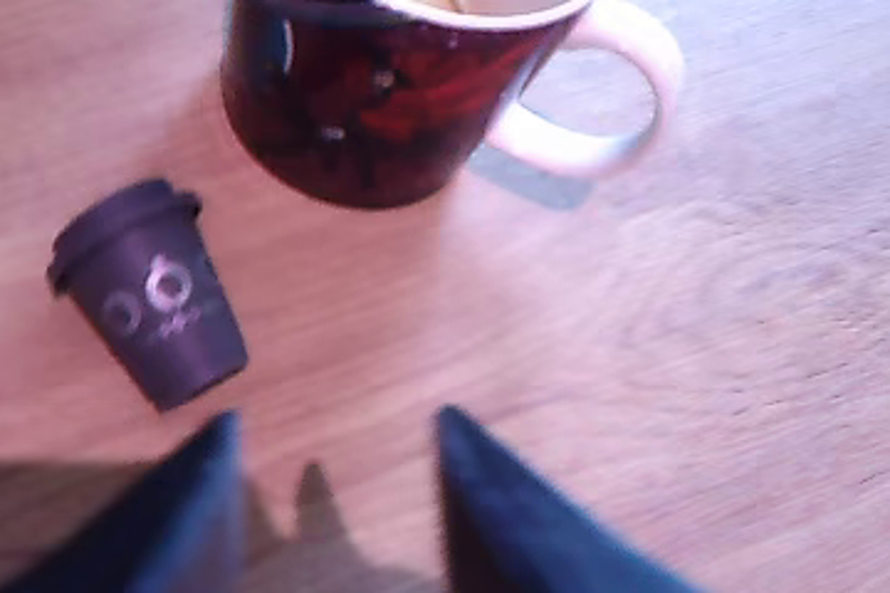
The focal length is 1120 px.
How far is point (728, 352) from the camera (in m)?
0.285
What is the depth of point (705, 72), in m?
0.337
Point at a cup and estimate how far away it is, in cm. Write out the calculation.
Position in the image: (129, 260)
Opposite edges: (101, 200), (204, 389)
Apparent size = sqrt((204 - 101)^2 + (389 - 200)^2) = 215 px
Physical size: about 4.3 cm
Depth = focal length * physical size / apparent size = 1120 * 4.3 / 215 = 22.4 cm
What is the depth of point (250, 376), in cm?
25.4
